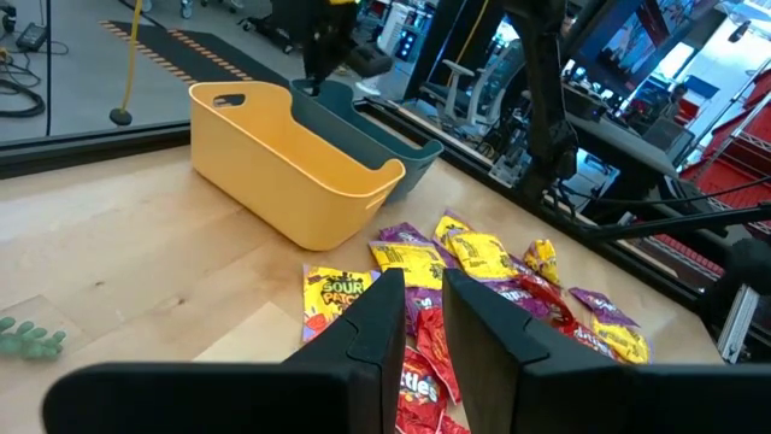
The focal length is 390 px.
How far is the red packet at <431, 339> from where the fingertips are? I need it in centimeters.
22.0
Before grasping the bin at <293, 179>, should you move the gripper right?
no
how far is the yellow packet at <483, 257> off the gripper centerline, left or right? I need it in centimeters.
right: 10.4
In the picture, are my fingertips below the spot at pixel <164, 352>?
no
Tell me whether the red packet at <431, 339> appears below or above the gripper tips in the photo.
below
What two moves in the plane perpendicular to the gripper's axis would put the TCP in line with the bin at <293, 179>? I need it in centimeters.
left: 9.3, then down: 2.5
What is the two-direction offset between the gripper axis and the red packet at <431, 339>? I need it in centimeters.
right: 2.4, then down: 14.2
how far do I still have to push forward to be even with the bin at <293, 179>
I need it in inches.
9.1
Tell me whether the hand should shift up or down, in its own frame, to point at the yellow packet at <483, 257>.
down
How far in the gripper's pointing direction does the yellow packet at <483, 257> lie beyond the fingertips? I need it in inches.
13.2
